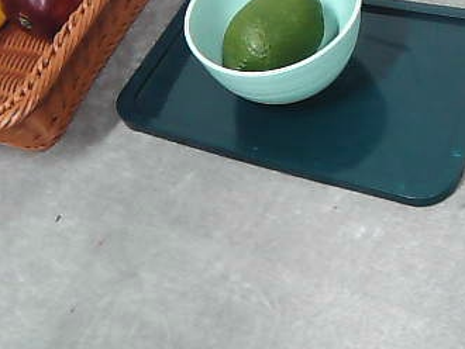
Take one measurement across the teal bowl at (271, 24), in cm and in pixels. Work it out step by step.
Physical size: about 11.3 cm
Edge pixels: (185, 24), (360, 24)
Size in the image = 360 - 185 = 175 px
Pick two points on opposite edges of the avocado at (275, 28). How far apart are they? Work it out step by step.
Physical size: about 6.4 cm
Edge pixels: (227, 28), (323, 28)
Size in the image = 323 - 227 = 96 px
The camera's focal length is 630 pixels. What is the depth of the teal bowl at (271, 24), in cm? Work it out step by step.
Depth = focal length * physical size / size in the image = 630 * 11.3 / 175 = 40.7 cm
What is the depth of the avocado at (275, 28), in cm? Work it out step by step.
Depth = focal length * physical size / size in the image = 630 * 6.4 / 96 = 42.0 cm
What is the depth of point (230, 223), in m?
0.416
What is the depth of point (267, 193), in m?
0.422
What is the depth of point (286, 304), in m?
0.380
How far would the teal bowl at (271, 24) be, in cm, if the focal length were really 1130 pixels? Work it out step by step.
Depth = focal length * physical size / size in the image = 1130 * 11.3 / 175 = 73.0 cm
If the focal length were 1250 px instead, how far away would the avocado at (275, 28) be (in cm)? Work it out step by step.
Depth = focal length * physical size / size in the image = 1250 * 6.4 / 96 = 83.3 cm
